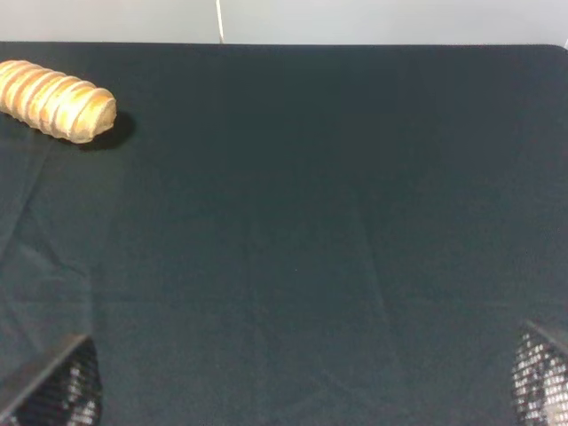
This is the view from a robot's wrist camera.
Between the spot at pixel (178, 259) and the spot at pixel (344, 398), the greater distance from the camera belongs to the spot at pixel (178, 259).
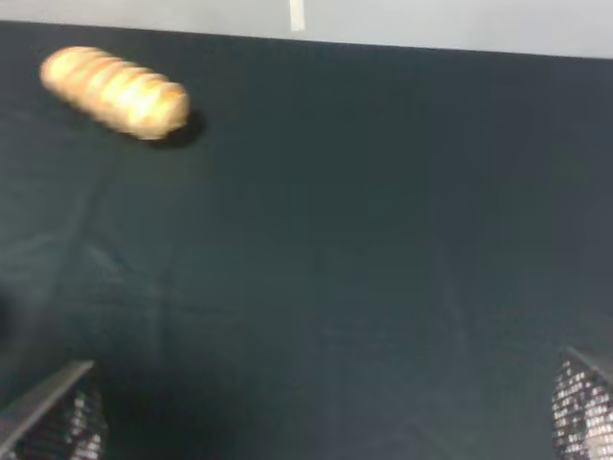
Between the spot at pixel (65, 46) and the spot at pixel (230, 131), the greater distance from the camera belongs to the spot at pixel (65, 46).
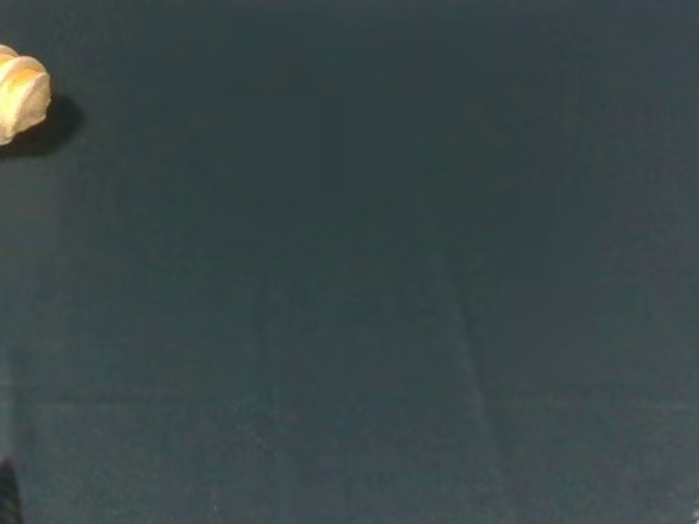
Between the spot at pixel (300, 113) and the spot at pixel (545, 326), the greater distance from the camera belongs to the spot at pixel (300, 113).
